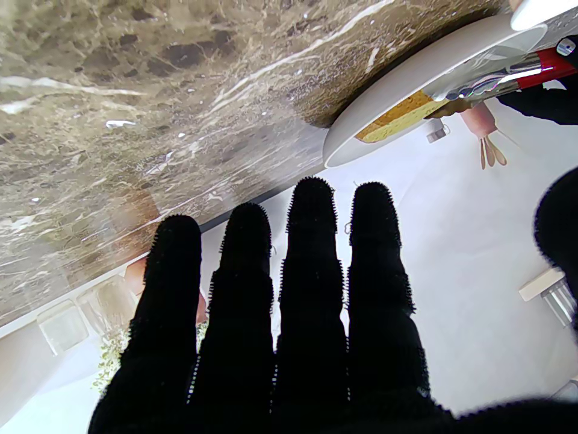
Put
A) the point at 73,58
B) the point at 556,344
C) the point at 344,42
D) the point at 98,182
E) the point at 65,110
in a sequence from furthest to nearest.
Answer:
1. the point at 556,344
2. the point at 98,182
3. the point at 344,42
4. the point at 65,110
5. the point at 73,58

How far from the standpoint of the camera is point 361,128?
286 millimetres

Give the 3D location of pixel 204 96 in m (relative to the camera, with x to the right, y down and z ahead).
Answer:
(-0.047, -0.068, 0.189)

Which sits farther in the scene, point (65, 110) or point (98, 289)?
point (98, 289)

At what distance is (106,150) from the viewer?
19.5 centimetres

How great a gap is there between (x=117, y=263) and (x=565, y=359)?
2.864ft

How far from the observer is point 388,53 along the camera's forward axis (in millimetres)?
255

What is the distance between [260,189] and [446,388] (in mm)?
543

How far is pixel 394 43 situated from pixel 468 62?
13.6cm

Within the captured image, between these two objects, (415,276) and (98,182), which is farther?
(415,276)

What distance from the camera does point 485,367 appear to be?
64.4cm

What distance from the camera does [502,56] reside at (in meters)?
0.335

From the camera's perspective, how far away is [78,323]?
24.56 inches

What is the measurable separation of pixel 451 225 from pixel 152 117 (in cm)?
67.6

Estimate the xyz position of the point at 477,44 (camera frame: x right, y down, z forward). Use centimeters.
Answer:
(14.4, -13.1, 23.9)

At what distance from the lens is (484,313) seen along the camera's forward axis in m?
0.665

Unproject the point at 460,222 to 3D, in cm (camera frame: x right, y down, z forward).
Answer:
(38.0, 1.1, 70.1)

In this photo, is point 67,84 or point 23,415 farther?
point 23,415

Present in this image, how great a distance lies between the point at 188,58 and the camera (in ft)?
0.506

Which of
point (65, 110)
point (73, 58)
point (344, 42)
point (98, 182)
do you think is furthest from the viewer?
point (98, 182)

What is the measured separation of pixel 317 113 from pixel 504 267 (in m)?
0.613

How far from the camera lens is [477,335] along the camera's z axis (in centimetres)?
65.7

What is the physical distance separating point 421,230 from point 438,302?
0.505 ft
